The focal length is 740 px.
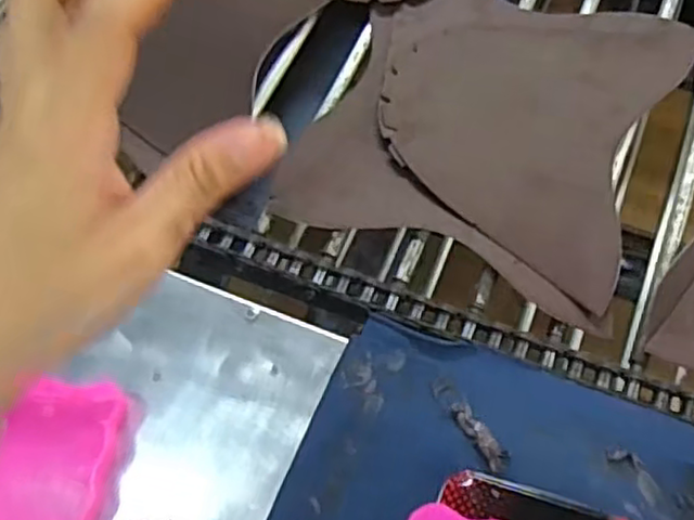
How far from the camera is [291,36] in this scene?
63.2cm

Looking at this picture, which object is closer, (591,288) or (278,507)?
(278,507)

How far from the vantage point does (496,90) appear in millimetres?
580

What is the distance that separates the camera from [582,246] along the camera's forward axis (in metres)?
0.519

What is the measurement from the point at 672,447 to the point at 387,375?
0.180 metres

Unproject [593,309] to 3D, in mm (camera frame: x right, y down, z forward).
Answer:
(170, 33, 498)

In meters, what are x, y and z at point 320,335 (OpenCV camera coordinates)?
(-0.016, 0.049, 0.505)

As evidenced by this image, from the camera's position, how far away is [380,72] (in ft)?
1.972

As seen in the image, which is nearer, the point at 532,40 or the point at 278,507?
the point at 278,507

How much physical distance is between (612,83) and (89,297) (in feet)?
1.546

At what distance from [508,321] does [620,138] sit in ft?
0.563

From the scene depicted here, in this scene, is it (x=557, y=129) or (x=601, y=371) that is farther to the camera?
(x=557, y=129)

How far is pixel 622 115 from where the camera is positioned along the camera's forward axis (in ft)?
1.820

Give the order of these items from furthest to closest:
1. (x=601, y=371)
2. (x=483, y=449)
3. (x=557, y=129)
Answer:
(x=557, y=129)
(x=601, y=371)
(x=483, y=449)

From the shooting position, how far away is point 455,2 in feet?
2.058

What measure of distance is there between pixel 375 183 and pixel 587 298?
0.176 metres

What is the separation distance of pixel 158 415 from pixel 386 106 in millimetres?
283

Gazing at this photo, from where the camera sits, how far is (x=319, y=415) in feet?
1.563

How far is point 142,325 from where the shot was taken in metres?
0.526

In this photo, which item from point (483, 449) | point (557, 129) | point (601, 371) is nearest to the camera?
point (483, 449)

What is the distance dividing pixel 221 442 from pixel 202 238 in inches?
6.27

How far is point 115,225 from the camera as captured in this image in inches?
8.84

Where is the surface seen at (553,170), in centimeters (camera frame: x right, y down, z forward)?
(15.7, -6.8, 54.8)
